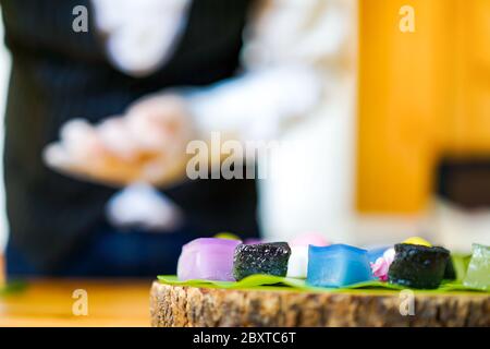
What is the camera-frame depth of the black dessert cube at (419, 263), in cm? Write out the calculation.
Opposite edges: (389, 266), (448, 266)
Real size across the line of sight ~ 2.0 cm
Apparent size = 448 - 389 = 59 px
Focal length ~ 1440 px
Depth = focal length * real size / apparent size = 1440 * 2.0 / 59 = 48.8 cm
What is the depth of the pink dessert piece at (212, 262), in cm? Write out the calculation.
Opposite edges: (178, 259), (234, 259)
Real size across the line of sight ~ 2.0 cm
Apparent size = 234 - 178 = 56 px
Depth = focal length * real size / apparent size = 1440 * 2.0 / 56 = 51.4 cm
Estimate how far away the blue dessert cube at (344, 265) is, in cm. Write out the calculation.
Opposite edges: (307, 266), (370, 265)
Real size across the line of sight ~ 2.2 cm
Apparent size = sqrt((370 - 307)**2 + (266 - 265)**2) = 63 px
Depth = focal length * real size / apparent size = 1440 * 2.2 / 63 = 50.3 cm
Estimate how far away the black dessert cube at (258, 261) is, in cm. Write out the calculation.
Opposite edges: (232, 262), (288, 259)
Real size across the line of sight ~ 2.0 cm
Apparent size = sqrt((288 - 232)**2 + (262 - 259)**2) = 56 px
Depth = focal length * real size / apparent size = 1440 * 2.0 / 56 = 51.4 cm
